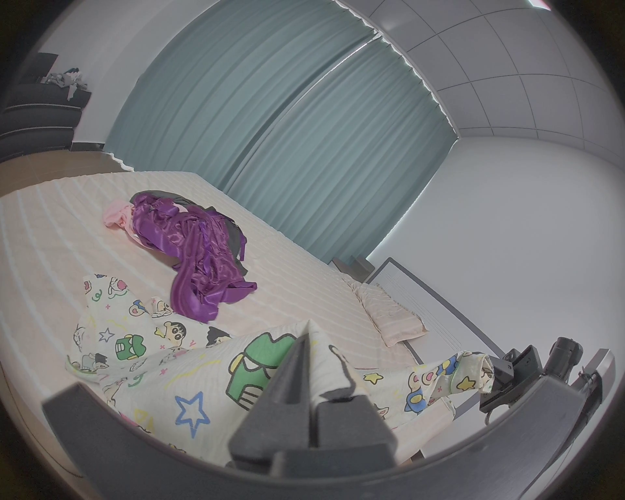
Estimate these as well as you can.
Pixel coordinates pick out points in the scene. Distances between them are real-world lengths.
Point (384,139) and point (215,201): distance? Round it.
About 1.7 m.
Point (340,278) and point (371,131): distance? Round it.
About 1.5 m.
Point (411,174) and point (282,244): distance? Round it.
About 1.7 m.
